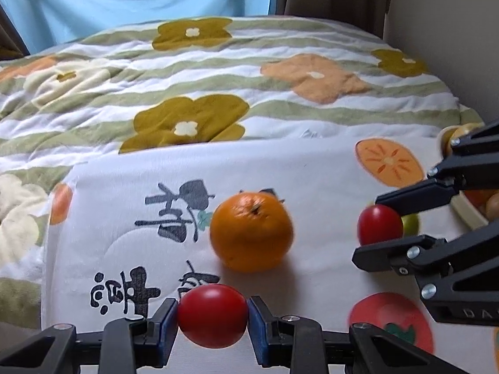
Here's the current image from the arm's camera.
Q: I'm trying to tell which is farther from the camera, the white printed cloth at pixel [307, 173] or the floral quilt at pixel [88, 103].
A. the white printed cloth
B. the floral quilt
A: B
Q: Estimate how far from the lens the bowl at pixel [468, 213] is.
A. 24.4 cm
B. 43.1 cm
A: A
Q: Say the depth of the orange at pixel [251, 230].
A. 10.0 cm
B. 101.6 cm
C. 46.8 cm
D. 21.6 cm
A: D
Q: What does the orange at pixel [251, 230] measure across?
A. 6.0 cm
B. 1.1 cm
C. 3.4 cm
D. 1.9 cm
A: A
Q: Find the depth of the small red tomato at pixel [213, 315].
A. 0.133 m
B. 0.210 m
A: A
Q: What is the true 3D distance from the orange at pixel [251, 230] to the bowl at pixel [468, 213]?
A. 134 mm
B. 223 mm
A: B
